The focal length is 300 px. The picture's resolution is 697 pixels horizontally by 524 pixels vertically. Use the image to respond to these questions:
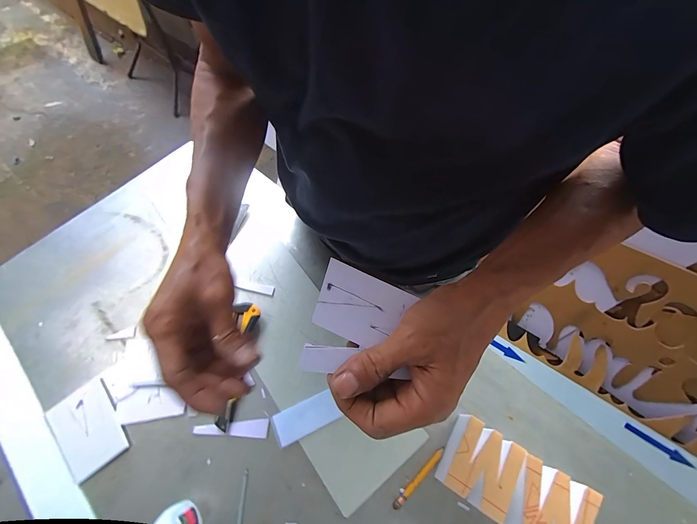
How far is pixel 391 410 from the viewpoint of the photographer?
0.200 metres

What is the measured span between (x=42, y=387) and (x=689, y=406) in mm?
1634

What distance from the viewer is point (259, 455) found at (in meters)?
0.386

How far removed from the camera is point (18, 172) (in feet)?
4.957

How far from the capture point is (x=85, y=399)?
40.5cm

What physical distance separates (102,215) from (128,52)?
7.100 ft

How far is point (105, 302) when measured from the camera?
0.462 m

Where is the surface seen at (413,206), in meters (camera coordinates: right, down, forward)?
(0.060, -0.052, 0.281)

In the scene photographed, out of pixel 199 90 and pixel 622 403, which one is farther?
pixel 622 403

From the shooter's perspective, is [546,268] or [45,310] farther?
[45,310]

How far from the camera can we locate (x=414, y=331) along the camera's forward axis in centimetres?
19.3

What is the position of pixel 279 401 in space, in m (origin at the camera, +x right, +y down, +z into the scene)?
(-0.093, 0.188, 0.407)

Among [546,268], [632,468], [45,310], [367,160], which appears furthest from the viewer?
[45,310]

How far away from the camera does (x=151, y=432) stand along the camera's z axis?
0.395 meters

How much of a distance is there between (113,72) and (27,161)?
798mm

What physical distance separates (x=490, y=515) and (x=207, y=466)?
0.336 metres

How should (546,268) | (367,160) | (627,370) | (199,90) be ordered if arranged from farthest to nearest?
1. (627,370)
2. (199,90)
3. (367,160)
4. (546,268)

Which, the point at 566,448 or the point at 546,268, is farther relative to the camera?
the point at 566,448

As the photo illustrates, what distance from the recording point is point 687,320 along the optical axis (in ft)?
2.754

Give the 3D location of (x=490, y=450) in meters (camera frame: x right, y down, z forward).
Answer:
(0.166, 0.221, 0.355)

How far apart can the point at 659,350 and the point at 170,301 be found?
1350 millimetres

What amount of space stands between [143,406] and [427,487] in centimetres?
38.1

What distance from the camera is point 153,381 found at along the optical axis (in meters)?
0.421
